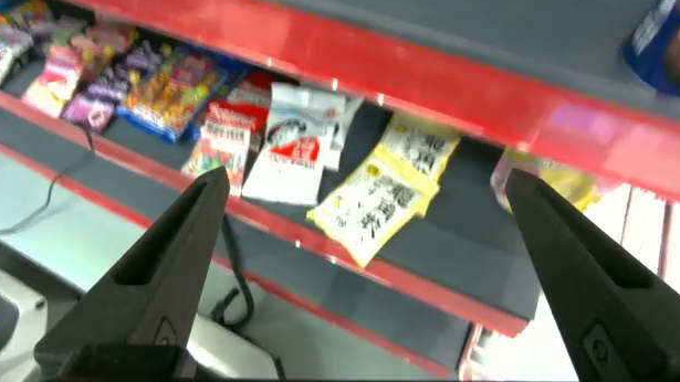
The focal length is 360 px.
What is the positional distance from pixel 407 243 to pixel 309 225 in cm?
17.1

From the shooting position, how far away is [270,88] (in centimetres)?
77.2

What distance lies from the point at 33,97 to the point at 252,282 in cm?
69.5

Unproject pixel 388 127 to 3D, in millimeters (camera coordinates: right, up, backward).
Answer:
(91, 123, -702)

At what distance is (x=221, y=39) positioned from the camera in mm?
262

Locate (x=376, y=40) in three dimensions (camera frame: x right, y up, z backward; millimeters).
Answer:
(21, 91, -217)

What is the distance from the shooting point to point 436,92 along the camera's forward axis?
22.0cm

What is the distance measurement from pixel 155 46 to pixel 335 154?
531mm

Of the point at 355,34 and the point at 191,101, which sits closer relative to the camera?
the point at 355,34

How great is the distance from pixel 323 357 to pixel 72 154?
3.573ft

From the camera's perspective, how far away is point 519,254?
61.8cm

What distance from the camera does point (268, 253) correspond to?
106.3 cm

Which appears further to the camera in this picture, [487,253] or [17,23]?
[17,23]

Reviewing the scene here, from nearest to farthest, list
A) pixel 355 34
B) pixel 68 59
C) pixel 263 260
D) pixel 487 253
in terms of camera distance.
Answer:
pixel 355 34 → pixel 487 253 → pixel 68 59 → pixel 263 260

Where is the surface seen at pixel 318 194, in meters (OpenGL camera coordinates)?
(-0.040, -0.007, -0.650)

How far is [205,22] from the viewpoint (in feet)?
0.85

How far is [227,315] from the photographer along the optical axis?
1.07 meters

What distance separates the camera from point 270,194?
650 mm

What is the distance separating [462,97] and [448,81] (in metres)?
0.01

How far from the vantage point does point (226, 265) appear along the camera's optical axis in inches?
42.51

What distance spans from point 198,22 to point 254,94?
0.49 metres

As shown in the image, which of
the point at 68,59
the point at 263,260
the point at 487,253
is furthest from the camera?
the point at 263,260

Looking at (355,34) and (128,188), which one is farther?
(128,188)
